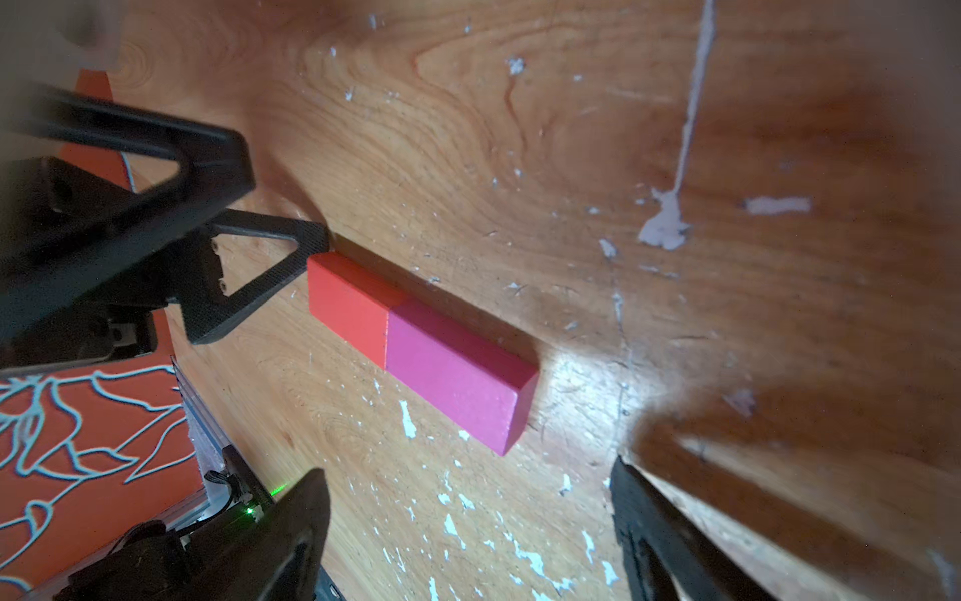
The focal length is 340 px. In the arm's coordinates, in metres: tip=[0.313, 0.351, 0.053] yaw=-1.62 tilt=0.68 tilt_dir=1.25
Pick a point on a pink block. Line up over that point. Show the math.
Pink block: at (478, 382)
Where the gripper would land: (519, 437)
Gap right in the picture ≈ -0.014 m
Gap up in the picture ≈ 0.016 m
Picture right, in the arm's axes = (cos(yaw), sin(yaw)) = (cos(-1.62), sin(-1.62)) = (-0.049, -0.999)
Picture up, in the arm's axes = (-sin(yaw), cos(yaw)) = (0.999, -0.049)
Move = gap right * picture right + gap up * picture up = -0.014 * (-0.049, -0.999) + 0.016 * (0.999, -0.049) = (0.017, 0.013) m
New position = tip + move = (0.313, 0.351) + (0.017, 0.013) = (0.330, 0.364) m
Distance to move = sqrt(0.017^2 + 0.013^2) = 0.021 m
Lined up already (within 0.02 m)? 0.021 >= 0.02, so no
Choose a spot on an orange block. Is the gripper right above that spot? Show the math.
Orange block: at (352, 299)
Where the gripper would land: (519, 437)
Gap right in the picture ≈ -0.083 m
Gap up in the picture ≈ 0.030 m
Picture right, in the arm's axes = (cos(yaw), sin(yaw)) = (cos(-1.62), sin(-1.62)) = (-0.049, -0.999)
Picture up, in the arm's axes = (-sin(yaw), cos(yaw)) = (0.999, -0.049)
Move = gap right * picture right + gap up * picture up = -0.083 * (-0.049, -0.999) + 0.030 * (0.999, -0.049) = (0.034, 0.081) m
New position = tip + move = (0.313, 0.351) + (0.034, 0.081) = (0.347, 0.432) m
Distance to move = sqrt(0.034^2 + 0.081^2) = 0.088 m
Lined up (within 0.02 m)? 0.088 >= 0.02, so no
